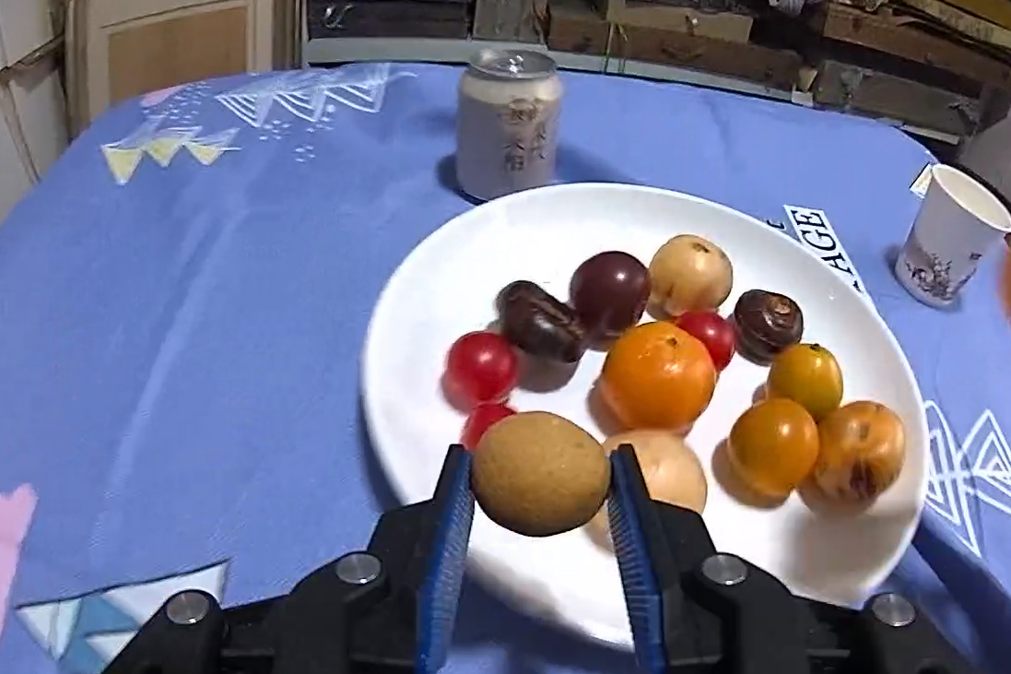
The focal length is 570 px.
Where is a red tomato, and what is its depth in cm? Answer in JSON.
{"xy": [712, 329], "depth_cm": 24.7}
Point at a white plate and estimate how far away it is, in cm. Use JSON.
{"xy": [441, 292], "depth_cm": 26.1}
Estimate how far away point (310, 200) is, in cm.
34.4
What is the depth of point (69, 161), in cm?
35.3
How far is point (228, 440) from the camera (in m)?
0.218
